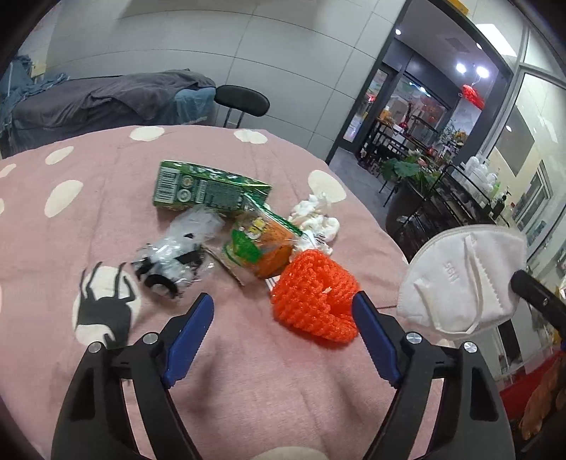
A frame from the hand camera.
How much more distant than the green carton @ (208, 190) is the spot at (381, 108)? Close to 3.253 meters.
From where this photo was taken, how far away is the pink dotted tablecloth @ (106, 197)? Somewhere near 0.191 meters.
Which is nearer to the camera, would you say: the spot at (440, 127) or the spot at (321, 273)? Closer: the spot at (321, 273)
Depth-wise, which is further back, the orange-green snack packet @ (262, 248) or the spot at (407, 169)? Farther: the spot at (407, 169)
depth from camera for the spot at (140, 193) Maybe 0.213 meters.
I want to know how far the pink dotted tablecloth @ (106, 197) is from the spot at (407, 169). Somewhere around 2.290 meters.
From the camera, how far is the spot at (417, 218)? Roughly 1.266 meters.
